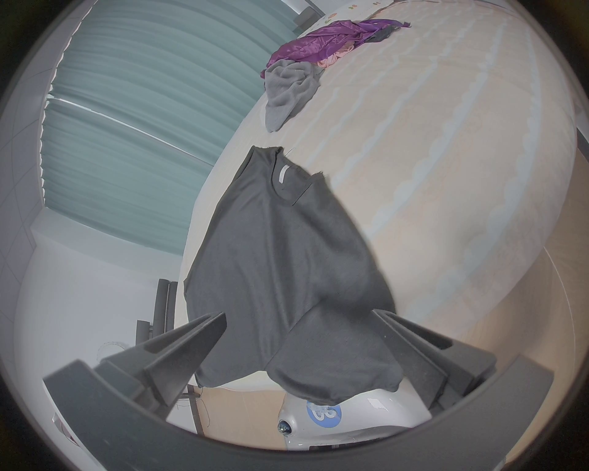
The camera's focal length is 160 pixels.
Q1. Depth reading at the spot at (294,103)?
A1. About 30.6 centimetres.

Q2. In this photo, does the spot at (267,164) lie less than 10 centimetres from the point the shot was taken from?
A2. No.

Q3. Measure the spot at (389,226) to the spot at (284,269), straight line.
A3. The distance is about 12.6 centimetres.

